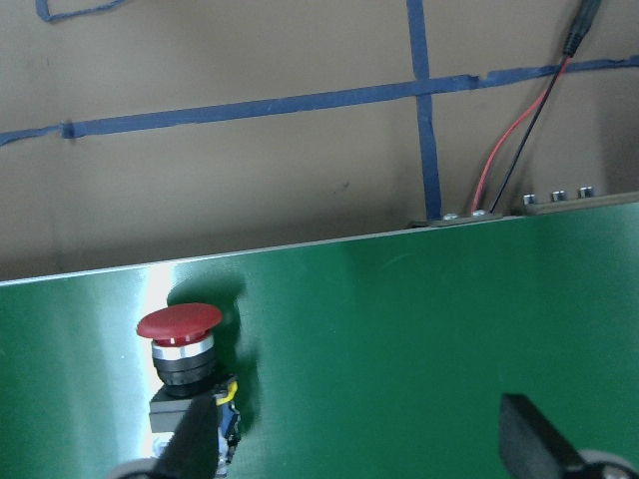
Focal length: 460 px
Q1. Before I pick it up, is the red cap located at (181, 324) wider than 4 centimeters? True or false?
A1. False.

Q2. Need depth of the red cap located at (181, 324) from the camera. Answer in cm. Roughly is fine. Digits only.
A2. 22

